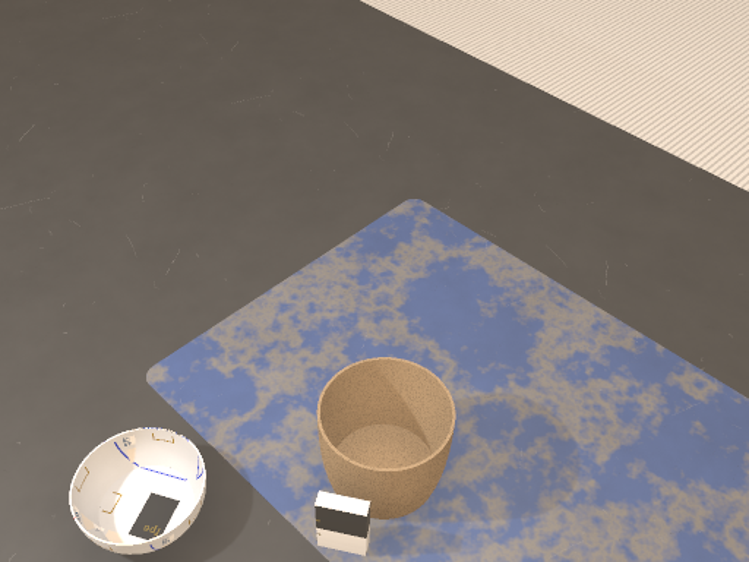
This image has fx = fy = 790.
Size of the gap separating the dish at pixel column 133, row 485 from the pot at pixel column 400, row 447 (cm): 9.5 centimetres
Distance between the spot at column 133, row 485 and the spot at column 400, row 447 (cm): 23.3 centimetres
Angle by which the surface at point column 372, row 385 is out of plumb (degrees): 3 deg
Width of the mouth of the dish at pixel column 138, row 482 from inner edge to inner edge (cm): 10.4 centimetres
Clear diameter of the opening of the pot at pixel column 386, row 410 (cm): 10.6 centimetres
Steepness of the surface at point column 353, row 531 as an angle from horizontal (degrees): 90 deg
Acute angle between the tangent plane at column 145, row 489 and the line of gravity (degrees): 90 deg
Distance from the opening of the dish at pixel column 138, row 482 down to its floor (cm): 3.7 centimetres
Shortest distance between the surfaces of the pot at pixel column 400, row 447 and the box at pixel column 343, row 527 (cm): 1.3 centimetres
